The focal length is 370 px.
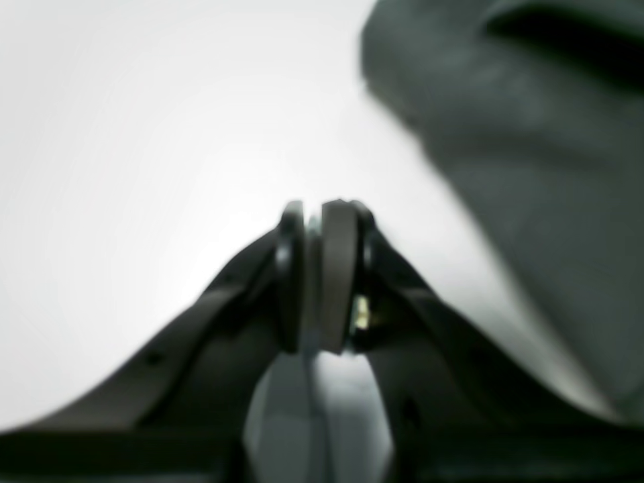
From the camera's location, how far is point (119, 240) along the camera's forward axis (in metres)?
0.128

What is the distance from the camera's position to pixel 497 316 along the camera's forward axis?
0.117 metres

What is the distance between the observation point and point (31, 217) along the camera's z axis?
13.2 cm

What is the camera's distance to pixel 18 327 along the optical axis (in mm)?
124

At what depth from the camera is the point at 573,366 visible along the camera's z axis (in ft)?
0.368

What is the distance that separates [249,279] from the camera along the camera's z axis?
0.278 feet

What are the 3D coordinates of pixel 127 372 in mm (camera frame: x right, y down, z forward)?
(-31, 21, 57)

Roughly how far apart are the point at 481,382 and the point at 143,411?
0.163 feet

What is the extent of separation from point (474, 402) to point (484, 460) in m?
0.015

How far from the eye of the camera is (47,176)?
13.5 centimetres

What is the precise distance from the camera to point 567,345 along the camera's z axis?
113 millimetres

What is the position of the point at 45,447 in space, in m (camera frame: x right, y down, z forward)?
(-0.030, 0.022, 0.039)

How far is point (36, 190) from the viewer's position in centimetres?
13.4

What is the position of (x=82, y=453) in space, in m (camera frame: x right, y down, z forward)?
(-0.026, 0.023, 0.038)

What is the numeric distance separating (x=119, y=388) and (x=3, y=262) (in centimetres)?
11.3

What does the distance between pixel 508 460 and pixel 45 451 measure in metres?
0.050
